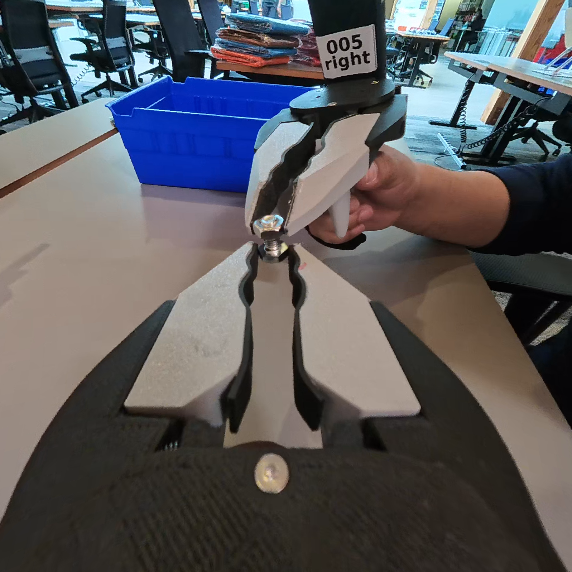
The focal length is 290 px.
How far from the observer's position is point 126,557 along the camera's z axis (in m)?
0.042

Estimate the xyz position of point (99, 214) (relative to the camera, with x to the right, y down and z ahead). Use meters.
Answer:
(-0.229, -0.089, 0.338)

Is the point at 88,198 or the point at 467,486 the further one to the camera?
the point at 88,198

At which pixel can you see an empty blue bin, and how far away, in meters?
(198,137), 0.342 meters

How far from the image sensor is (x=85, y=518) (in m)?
0.045

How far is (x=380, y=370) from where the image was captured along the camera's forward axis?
75mm

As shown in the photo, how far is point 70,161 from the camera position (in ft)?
1.424

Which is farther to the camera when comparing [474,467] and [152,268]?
[152,268]

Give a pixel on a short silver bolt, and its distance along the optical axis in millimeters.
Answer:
[270, 242], 132 millimeters

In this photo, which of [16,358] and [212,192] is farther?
[212,192]

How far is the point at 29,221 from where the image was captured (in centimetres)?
31.6

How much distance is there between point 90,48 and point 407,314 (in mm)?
4082

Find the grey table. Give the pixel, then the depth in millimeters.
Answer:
(80, 226), 319 millimeters

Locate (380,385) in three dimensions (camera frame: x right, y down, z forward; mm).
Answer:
(22, 23, 71)

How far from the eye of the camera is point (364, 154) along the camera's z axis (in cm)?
14.6

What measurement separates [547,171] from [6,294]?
1.775 feet

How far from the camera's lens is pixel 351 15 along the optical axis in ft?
0.568

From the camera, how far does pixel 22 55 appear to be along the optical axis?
195.3 centimetres

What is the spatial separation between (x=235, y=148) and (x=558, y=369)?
1.427 ft

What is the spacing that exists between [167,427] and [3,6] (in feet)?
10.161
